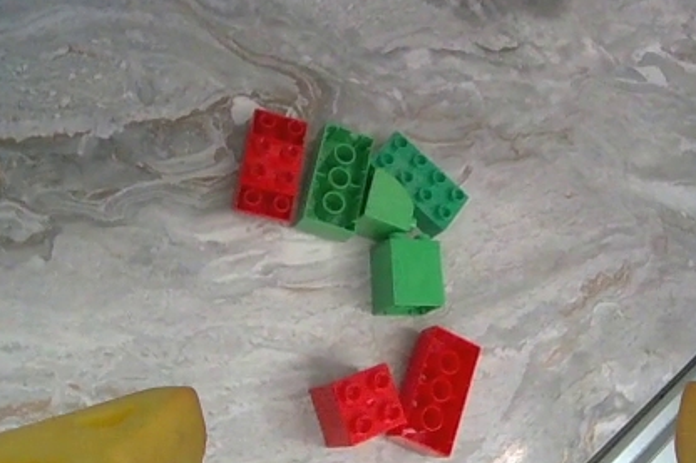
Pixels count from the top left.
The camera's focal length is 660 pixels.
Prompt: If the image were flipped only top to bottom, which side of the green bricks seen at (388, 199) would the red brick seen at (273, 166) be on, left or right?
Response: left

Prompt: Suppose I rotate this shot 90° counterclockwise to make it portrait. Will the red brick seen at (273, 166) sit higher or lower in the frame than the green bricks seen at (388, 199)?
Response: lower

